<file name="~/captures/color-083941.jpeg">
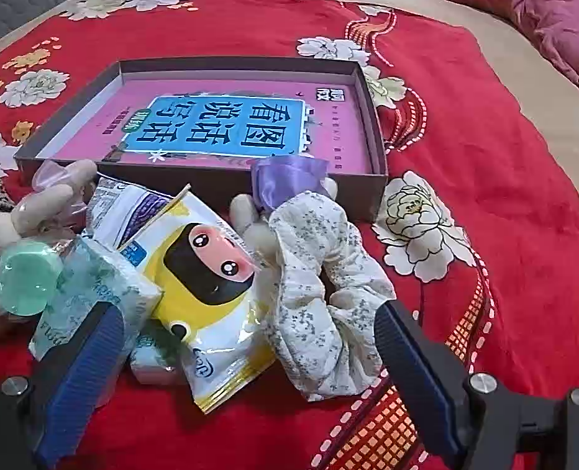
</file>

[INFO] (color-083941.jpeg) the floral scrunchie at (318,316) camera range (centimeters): 16.5
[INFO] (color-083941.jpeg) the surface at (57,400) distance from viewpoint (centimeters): 6.7
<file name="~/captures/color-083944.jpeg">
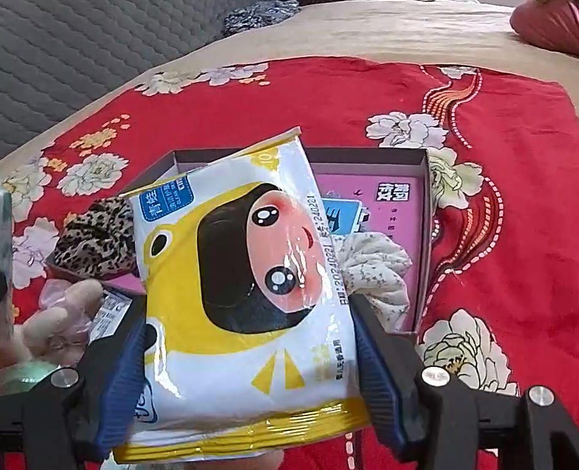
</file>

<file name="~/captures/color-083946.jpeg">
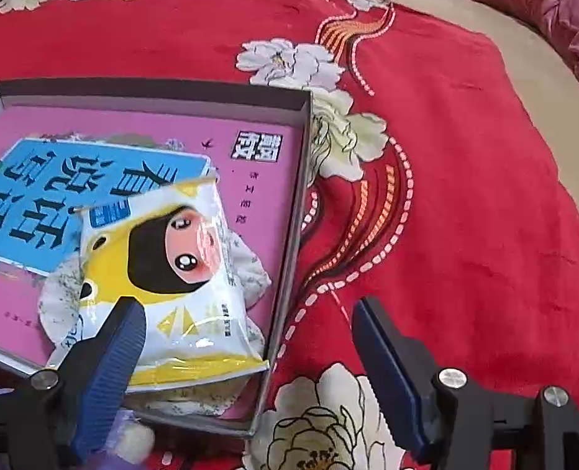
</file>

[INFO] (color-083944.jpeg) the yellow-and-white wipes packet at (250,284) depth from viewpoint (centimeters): 11.0
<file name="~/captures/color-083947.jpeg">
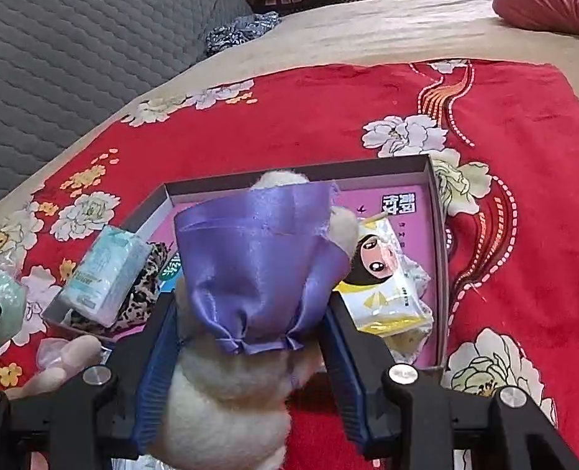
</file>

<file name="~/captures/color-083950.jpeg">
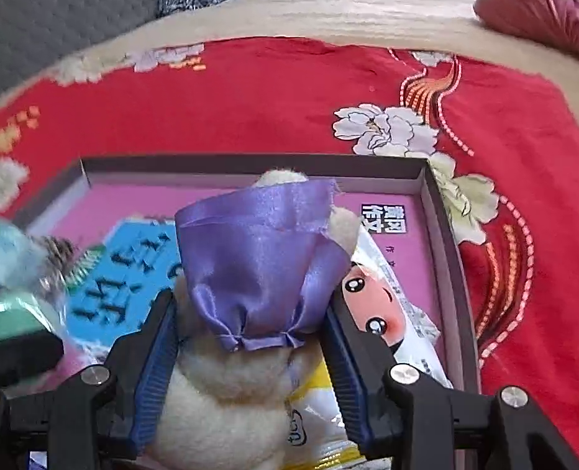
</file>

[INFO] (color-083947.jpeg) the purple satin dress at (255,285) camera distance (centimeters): 9.6
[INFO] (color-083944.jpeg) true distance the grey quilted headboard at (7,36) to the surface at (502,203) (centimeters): 92.5
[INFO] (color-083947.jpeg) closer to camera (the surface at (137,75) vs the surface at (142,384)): surface at (142,384)
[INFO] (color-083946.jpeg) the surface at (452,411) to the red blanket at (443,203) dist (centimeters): 18.6
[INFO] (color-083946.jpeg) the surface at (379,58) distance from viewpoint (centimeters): 35.8
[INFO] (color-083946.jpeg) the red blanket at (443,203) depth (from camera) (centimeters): 23.3
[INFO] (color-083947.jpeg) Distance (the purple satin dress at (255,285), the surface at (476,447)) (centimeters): 7.0
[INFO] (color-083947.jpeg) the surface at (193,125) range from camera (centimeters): 61.2
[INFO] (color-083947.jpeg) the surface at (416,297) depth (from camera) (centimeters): 20.8
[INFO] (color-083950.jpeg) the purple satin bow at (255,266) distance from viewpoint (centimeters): 9.7
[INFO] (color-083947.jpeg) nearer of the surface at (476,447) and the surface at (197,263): surface at (476,447)
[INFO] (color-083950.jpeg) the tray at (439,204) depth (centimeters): 22.9
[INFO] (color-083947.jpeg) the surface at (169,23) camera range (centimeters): 112.2
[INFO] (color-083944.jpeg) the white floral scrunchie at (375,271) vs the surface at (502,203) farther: surface at (502,203)
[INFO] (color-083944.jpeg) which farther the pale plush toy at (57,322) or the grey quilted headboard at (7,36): grey quilted headboard
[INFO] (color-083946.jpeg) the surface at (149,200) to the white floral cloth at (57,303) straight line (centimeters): 6.3
